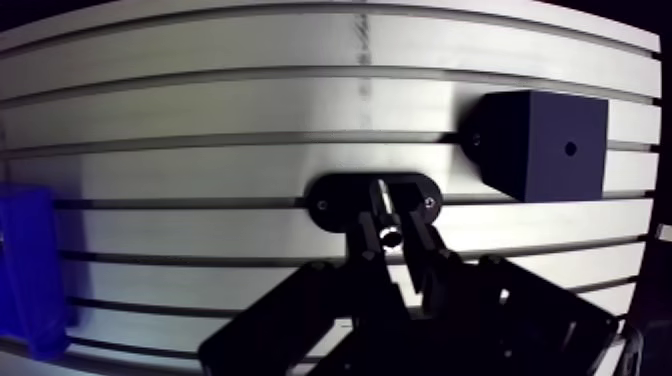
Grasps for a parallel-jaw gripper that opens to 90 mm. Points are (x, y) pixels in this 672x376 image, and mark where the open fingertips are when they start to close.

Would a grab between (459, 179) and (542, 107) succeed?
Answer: No

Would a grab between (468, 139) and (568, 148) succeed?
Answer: No

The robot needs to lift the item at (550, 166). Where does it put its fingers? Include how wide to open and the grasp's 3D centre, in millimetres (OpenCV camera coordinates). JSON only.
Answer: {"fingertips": [[513, 203], [528, 83]], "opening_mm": 90, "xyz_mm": [146, -35, 250]}

